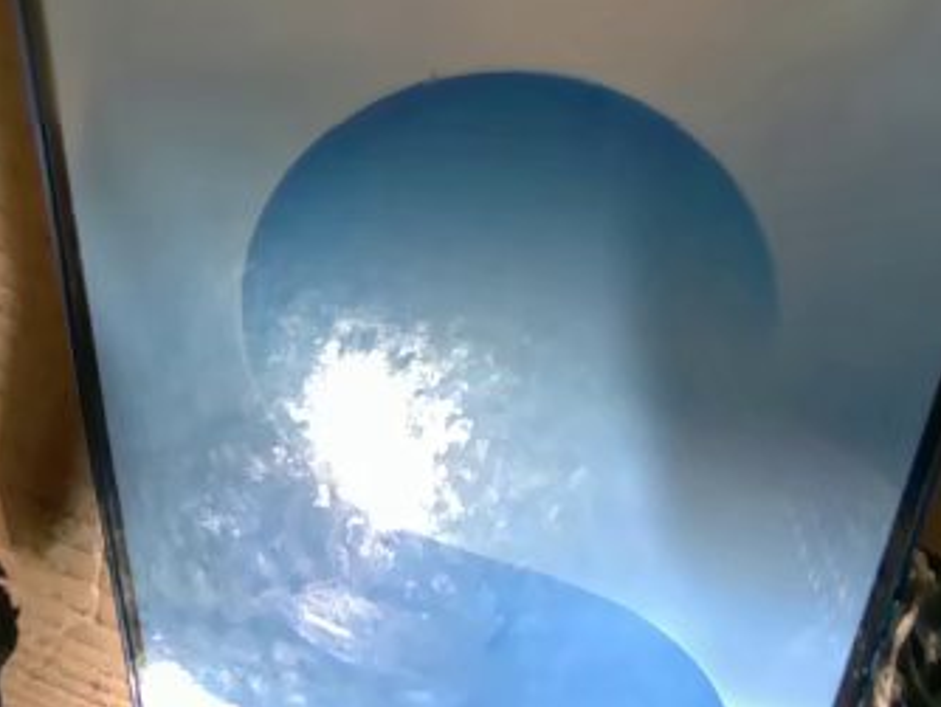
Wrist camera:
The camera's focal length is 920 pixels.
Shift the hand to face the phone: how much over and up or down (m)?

right 0.01 metres; up 0.05 metres

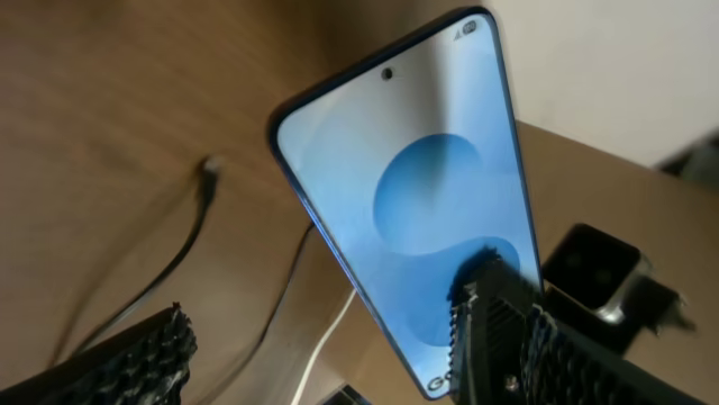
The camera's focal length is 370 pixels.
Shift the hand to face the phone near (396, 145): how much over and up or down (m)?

right 0.01 metres; up 0.04 metres

